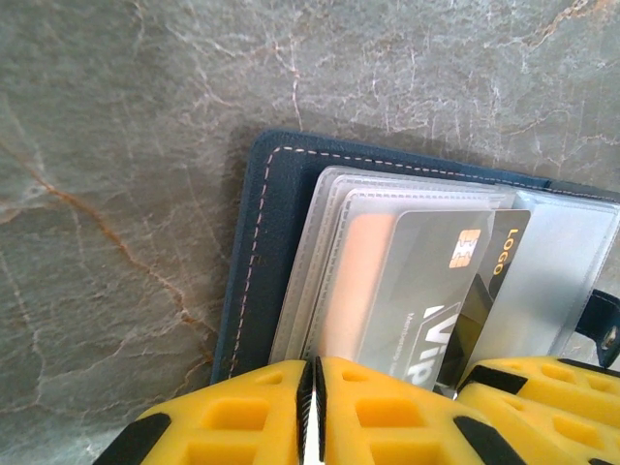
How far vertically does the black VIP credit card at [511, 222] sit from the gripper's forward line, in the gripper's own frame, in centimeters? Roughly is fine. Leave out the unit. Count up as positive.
+3
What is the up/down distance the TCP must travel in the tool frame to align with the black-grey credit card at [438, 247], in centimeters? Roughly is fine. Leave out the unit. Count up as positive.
+3
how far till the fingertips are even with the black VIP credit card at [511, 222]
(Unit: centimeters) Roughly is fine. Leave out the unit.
3
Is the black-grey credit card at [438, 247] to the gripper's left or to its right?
right
